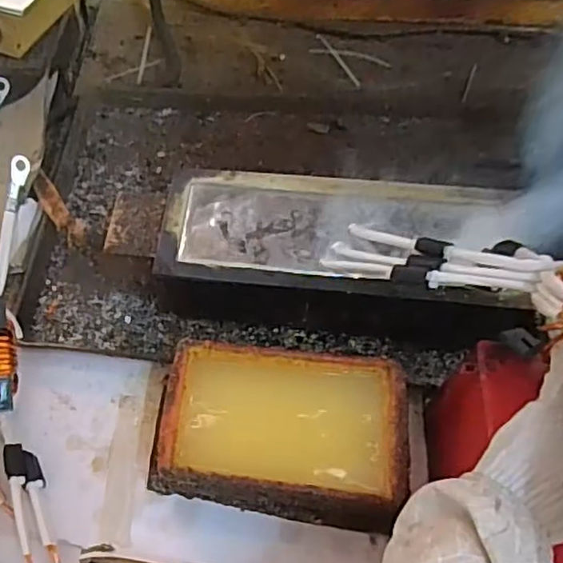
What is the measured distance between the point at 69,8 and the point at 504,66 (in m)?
0.58

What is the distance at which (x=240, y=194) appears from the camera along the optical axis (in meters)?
0.66

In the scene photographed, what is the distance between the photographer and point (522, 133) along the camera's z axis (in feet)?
2.35

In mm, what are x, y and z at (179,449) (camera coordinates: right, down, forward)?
(-86, 140, 507)

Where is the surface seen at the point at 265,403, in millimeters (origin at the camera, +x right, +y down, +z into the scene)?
(-16, 107, 545)

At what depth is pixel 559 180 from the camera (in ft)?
2.18

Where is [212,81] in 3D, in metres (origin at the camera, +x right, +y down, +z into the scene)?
(-0.103, -0.271, 0.911)

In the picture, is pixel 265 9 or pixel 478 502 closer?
pixel 478 502

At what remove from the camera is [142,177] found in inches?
30.28

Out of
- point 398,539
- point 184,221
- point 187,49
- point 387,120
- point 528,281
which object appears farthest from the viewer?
point 187,49

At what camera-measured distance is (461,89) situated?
0.92 meters

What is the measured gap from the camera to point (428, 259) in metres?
0.56

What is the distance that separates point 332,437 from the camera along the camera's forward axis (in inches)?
21.08

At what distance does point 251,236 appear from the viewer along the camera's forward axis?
2.049 feet

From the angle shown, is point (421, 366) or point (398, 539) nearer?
point (398, 539)

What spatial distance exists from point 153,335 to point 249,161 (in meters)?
0.27

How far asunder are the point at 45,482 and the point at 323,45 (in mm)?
710

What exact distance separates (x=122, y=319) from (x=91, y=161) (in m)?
0.24

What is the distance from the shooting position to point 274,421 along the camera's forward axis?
1.762 ft

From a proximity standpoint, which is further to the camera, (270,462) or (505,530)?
(270,462)

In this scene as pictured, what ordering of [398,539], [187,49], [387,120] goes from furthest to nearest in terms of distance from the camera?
1. [187,49]
2. [387,120]
3. [398,539]

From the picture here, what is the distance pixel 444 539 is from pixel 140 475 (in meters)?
0.28

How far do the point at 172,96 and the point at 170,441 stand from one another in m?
0.51
